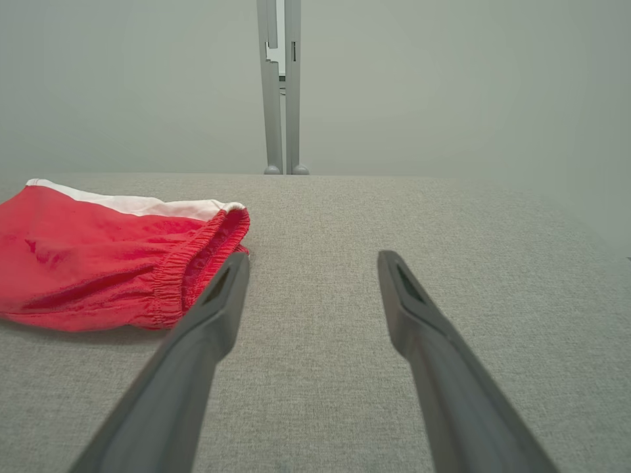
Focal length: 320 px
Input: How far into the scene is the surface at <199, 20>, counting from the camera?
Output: I'd say 60.4 cm.
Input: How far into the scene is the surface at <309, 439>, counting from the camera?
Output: I'd say 18.9 cm.
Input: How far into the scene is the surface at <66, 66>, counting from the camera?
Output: I'd say 63.1 cm.
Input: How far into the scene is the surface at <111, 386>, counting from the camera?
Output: I'd say 20.1 cm.
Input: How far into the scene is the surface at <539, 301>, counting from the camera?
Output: I'd say 28.4 cm.
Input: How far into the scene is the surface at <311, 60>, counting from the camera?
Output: I'd say 65.8 cm.
